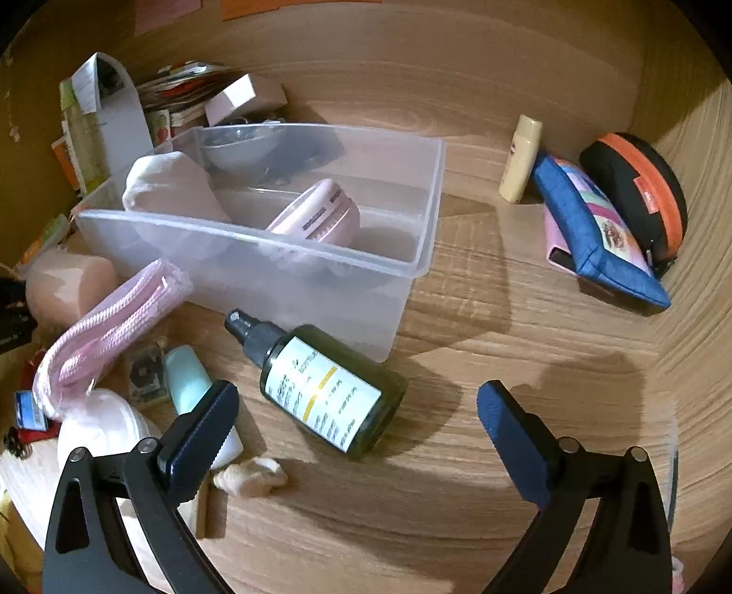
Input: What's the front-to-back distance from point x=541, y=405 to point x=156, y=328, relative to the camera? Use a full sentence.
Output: Along the optical axis, point x=156, y=328 is offset behind point x=541, y=405 by 0.022 m.
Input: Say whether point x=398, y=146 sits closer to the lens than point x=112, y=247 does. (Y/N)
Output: N
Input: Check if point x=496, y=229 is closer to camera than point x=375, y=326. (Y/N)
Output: N
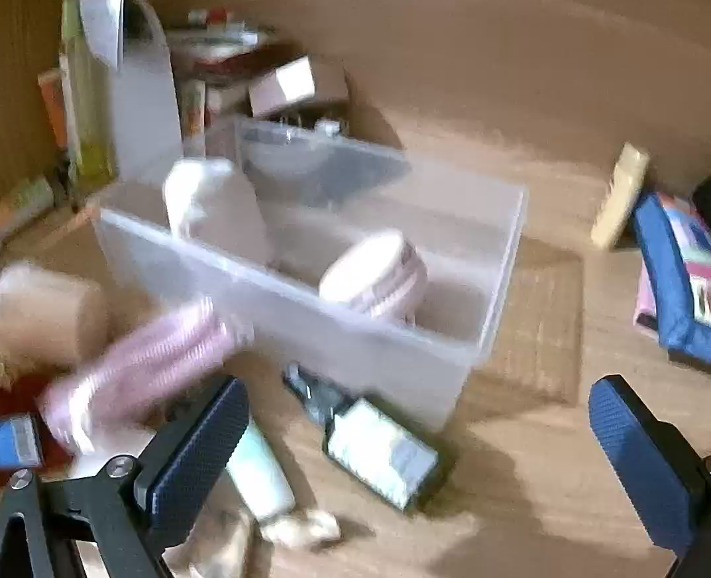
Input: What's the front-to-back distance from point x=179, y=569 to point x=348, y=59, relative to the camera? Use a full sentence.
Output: Along the optical axis, point x=348, y=59 is offset behind point x=179, y=569 by 0.219 m.
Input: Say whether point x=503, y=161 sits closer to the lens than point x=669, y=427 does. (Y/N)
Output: N
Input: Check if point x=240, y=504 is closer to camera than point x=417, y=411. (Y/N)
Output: Y
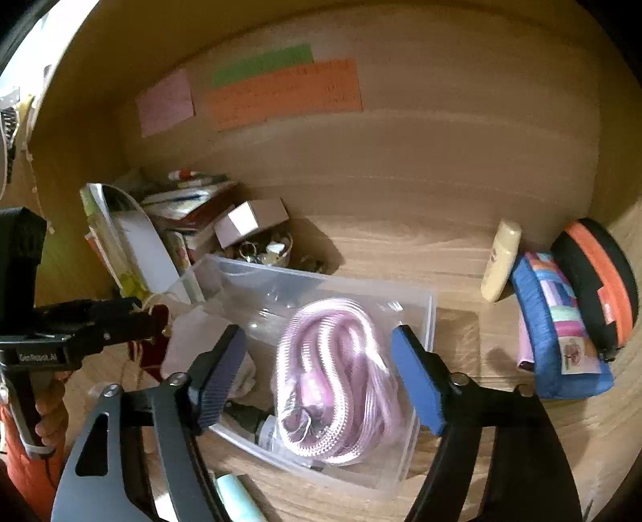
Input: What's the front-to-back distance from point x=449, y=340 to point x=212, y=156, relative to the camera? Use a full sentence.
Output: Along the optical axis, point x=212, y=156 is offset behind point x=449, y=340 by 0.091 m.
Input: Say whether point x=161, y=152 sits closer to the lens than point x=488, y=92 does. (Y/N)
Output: N
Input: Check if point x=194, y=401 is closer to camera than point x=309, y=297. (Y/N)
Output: Y
